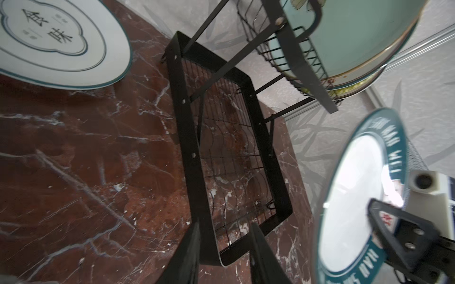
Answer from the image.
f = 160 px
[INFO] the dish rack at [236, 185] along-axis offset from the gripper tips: 10 inches
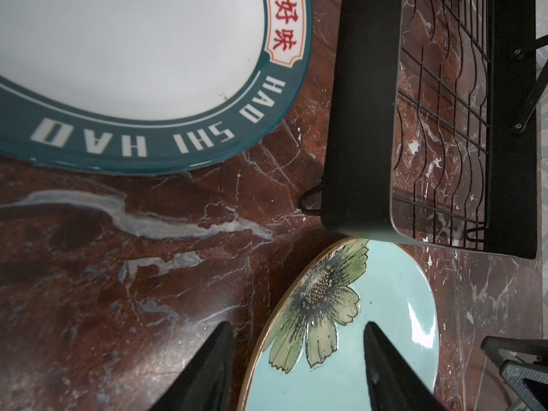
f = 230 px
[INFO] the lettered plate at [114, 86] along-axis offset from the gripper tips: 2 inches
